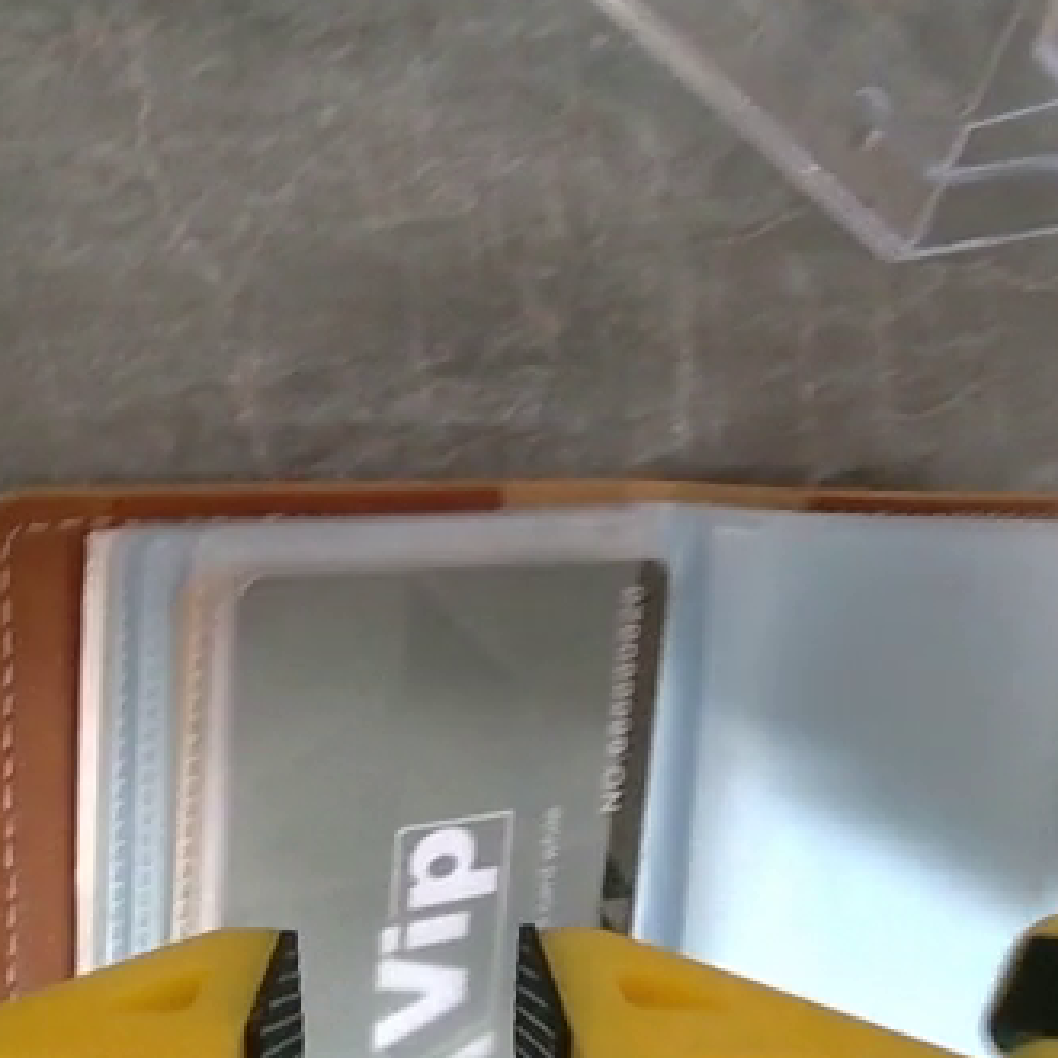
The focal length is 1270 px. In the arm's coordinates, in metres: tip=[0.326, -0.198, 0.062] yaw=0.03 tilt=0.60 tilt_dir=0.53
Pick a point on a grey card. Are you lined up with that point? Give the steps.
Grey card: pixel (418, 771)
Where the gripper would land if lowered straight down: (216, 812)
Gap right in the picture ~ 0.022 m
Gap up in the picture ~ 0.000 m
Picture right, in the arm's axes = (cos(yaw), sin(yaw)) = (cos(0.03), sin(0.03)) = (1.000, 0.030)
Picture up, in the arm's axes = (-sin(yaw), cos(yaw)) = (-0.030, 1.000)
Move = gap right * picture right + gap up * picture up = 0.022 * (1.000, 0.030) + 0.000 * (-0.030, 1.000) = (0.022, 0.001) m
Goal = tip + move = (0.326, -0.198) + (0.022, 0.001) = (0.348, -0.197) m
Distance to move = sqrt(0.022**2 + 0.001**2) = 0.022 m
Lined up (within 0.02 m)? 0.022 >= 0.02, so no
